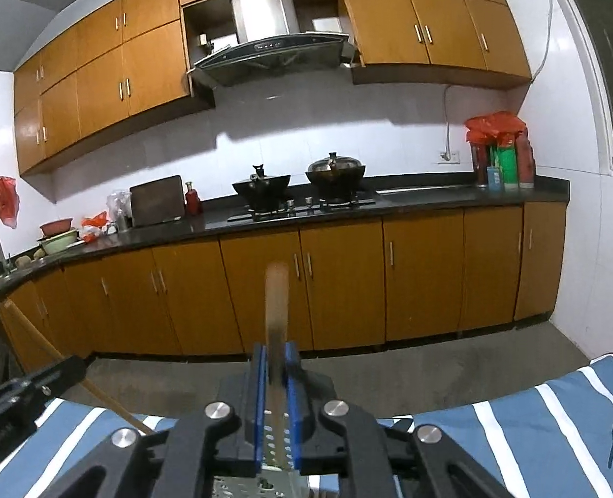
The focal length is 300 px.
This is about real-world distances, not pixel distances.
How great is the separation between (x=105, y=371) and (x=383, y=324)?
1.731 m

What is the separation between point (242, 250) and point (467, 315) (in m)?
1.226

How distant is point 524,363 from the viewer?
1167mm

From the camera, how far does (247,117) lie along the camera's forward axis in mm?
1775

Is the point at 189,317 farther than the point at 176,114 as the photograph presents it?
No

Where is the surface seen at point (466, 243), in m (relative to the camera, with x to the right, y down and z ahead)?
(0.789, -0.041, 1.343)

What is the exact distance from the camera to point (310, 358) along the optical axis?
5.097 feet

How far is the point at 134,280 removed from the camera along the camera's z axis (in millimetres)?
1464

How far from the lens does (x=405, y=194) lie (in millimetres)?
1604

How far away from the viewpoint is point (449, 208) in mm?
1308

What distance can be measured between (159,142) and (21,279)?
1.278 m

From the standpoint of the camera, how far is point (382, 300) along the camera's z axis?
1443mm

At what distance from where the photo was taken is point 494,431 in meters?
0.309

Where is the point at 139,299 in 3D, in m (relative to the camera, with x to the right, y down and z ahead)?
(-0.937, 0.274, 1.498)

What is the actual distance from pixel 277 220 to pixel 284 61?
3.077ft

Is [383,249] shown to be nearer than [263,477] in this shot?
No

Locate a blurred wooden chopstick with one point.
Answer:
[276, 300]

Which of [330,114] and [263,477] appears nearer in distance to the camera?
[263,477]
